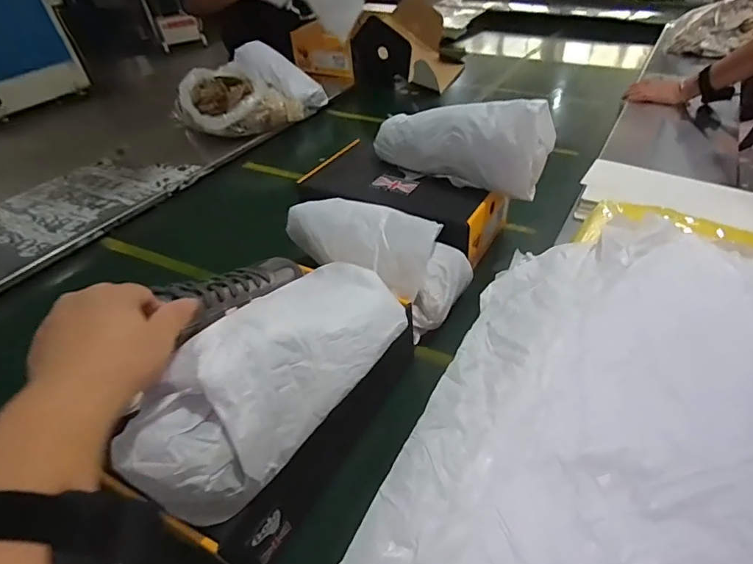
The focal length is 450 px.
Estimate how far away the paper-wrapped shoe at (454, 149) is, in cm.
70.8
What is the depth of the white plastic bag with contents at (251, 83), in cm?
115.9
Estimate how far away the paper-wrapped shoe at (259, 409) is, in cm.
39.0
